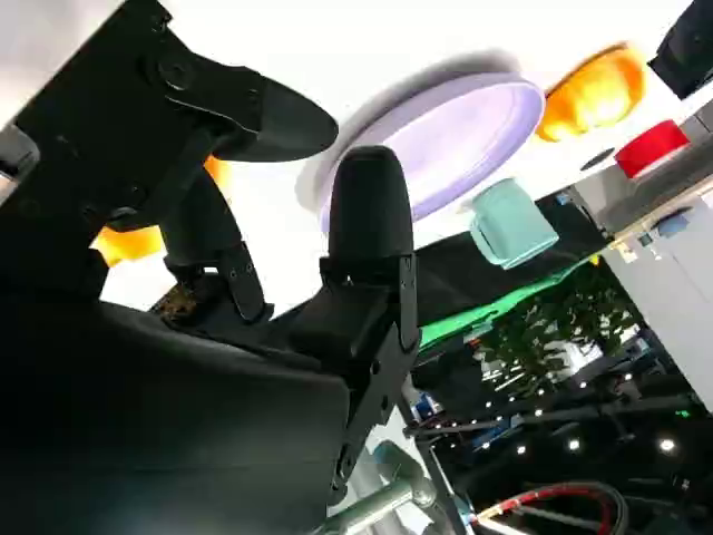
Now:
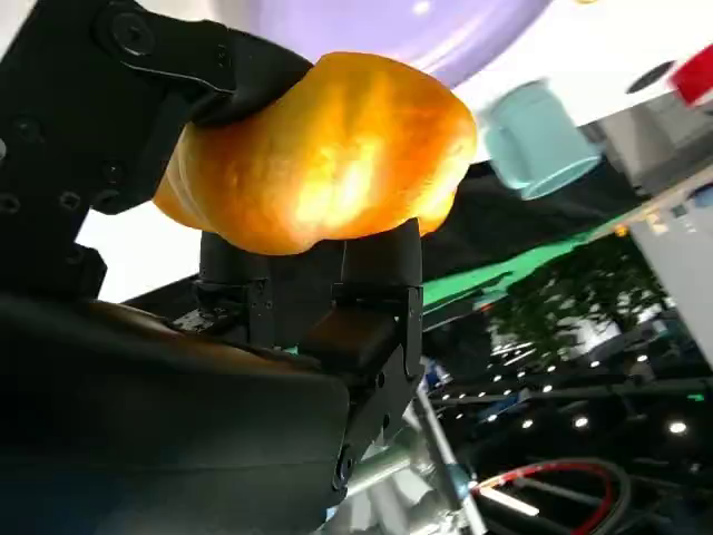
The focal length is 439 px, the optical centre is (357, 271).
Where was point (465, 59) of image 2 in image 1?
[454, 184]
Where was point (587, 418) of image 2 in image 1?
[579, 440]
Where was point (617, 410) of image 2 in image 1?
[608, 431]
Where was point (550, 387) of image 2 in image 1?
[541, 410]
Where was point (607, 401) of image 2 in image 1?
[598, 422]
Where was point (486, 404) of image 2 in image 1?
[479, 431]
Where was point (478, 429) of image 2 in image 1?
[473, 457]
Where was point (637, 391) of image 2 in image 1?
[626, 410]
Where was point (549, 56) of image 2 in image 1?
[516, 163]
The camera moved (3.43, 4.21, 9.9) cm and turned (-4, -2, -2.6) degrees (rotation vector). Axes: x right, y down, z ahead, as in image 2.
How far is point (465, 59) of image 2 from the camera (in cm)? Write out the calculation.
Same point in image 1: (454, 184)
Lens distortion: small
With the camera's turn undone = (454, 184) rotated by (4, 2, 2.6) degrees = (477, 156)
Shift in y = 156 - 59 = 97 px
Pixels from centre = 156 - 271 = -115 px
Depth = (focal length × move down - pixels from centre × move ahead) / shift = (439 × 4.21 - (-115) × 9.9) / 97 = (1848.19 - (-1138.5)) / 97 = 2986.69 / 97 = 30.8 cm
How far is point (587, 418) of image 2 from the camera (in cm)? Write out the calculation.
Same point in image 1: (579, 440)
Lens distortion: small
With the camera's turn undone = (579, 440) rotated by (4, 2, 2.6) degrees = (586, 418)
Shift in x = 586 - 587 = -1 px, too small to triangulate
Estimated depth ≈ 416.7 cm
